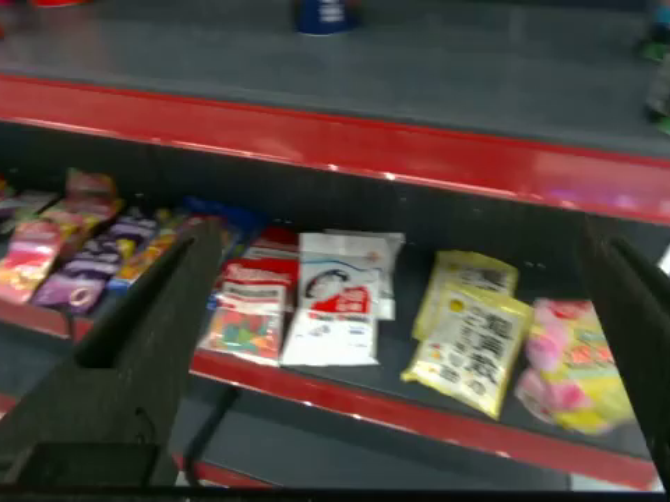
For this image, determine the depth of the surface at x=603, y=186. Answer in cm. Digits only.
29.0
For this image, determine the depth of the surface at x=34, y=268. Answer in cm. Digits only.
81.7
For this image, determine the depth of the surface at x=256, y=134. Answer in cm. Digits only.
35.5
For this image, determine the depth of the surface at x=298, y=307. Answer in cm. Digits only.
70.7
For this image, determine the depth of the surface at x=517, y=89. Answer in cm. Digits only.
34.7
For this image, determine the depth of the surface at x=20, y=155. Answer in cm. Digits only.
100.9
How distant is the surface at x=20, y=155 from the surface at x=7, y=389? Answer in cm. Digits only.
55.3
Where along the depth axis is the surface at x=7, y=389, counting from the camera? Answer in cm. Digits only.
112.6
